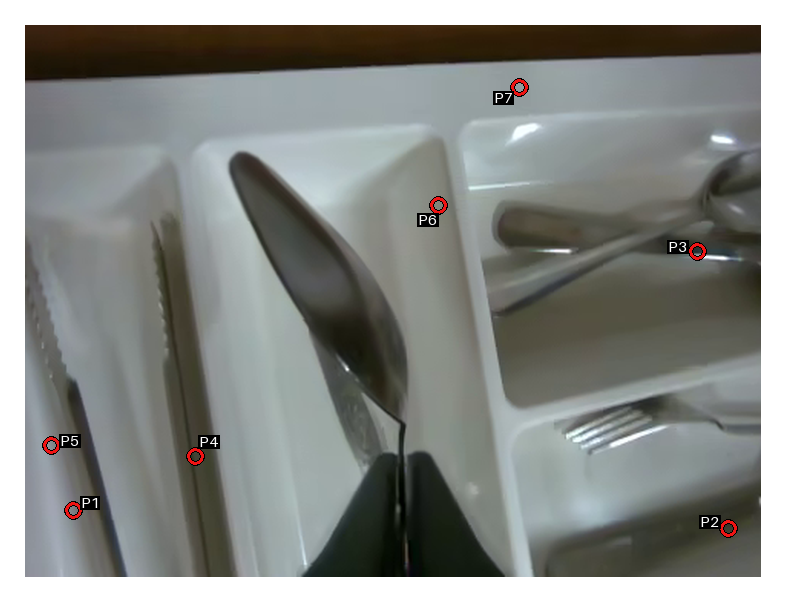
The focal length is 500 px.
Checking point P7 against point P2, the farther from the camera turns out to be point P2.
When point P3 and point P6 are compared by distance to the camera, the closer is point P6.
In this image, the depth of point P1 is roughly 7.0 in.
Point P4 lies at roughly 7.3 in from the camera.
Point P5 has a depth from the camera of 7.0 in.
